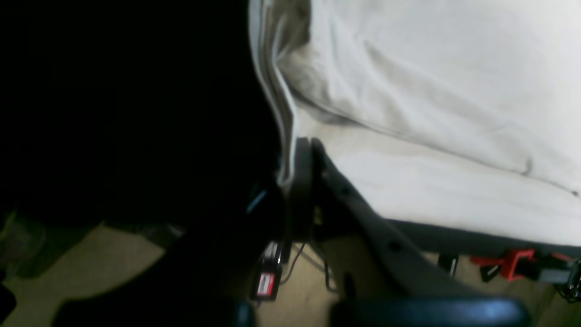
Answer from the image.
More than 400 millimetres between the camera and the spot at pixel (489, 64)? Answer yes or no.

no

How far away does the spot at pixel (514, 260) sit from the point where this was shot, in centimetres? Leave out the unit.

20.1

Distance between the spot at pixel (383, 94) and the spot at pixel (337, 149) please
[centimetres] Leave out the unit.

4.4

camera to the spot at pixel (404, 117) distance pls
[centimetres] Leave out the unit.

15.9

